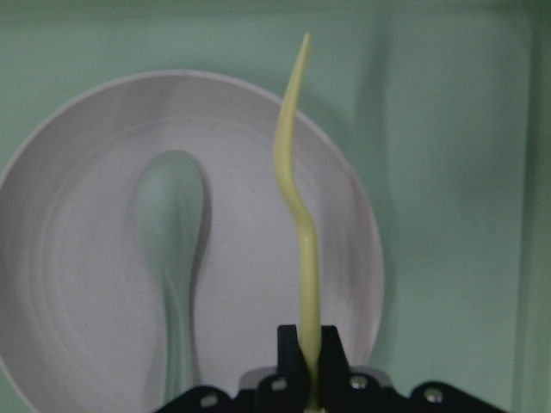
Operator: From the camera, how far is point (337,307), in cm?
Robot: 20.5 cm
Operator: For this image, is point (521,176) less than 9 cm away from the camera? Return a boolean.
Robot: false
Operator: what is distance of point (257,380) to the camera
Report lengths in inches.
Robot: 4.9 in
